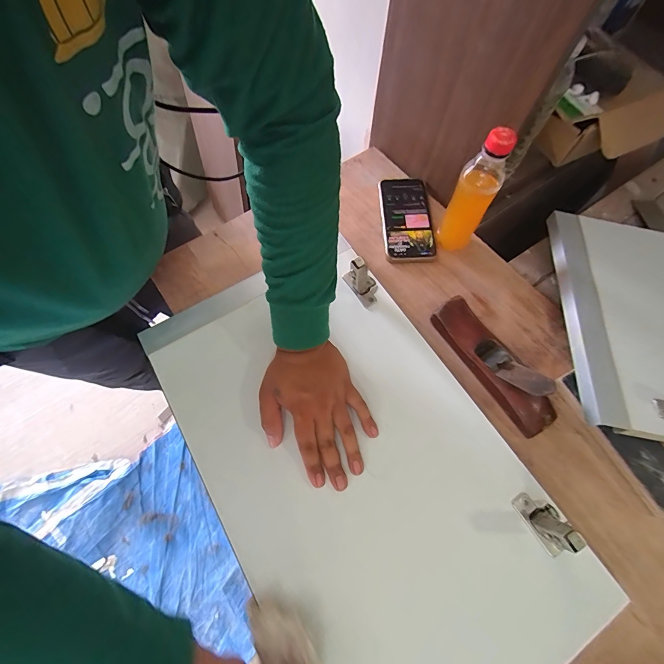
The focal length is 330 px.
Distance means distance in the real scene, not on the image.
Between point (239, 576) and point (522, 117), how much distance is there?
3.907 ft

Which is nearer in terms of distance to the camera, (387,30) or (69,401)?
(387,30)

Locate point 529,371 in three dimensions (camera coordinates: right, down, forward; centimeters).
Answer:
(23.7, 4.7, 39.9)

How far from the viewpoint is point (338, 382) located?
1.261 ft

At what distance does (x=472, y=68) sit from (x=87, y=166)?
420mm

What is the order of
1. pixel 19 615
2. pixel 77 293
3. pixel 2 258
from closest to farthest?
pixel 2 258
pixel 19 615
pixel 77 293

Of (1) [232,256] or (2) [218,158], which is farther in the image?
(2) [218,158]

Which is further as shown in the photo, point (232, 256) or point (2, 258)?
point (232, 256)

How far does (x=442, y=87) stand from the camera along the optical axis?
43.8 centimetres

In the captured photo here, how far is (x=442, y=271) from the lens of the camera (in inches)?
19.69

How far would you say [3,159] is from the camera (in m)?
0.166

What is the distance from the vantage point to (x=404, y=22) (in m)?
0.430

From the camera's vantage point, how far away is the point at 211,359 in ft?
1.415

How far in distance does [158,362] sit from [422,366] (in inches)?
13.32

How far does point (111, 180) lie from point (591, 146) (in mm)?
628

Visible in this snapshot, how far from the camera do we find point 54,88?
0.168 m

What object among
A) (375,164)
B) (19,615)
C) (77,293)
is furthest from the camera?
(375,164)

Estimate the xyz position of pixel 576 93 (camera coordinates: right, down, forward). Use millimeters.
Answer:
(342, -334, 464)

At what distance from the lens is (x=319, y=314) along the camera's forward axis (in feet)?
1.204

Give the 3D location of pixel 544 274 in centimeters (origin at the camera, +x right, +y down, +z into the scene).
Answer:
(32.7, -8.8, 51.2)

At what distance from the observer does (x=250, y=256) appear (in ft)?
1.684

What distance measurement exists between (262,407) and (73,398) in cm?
110.2

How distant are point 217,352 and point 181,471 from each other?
2.721ft
